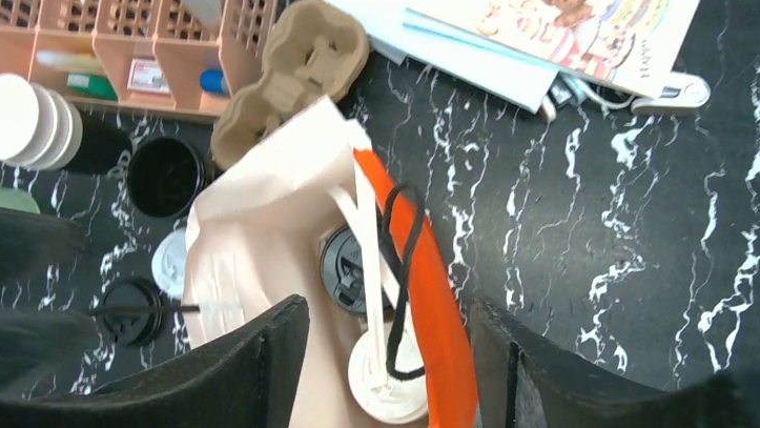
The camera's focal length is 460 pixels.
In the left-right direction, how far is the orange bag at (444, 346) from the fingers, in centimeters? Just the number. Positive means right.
+2.9

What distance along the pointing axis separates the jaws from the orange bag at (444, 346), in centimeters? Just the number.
4.7

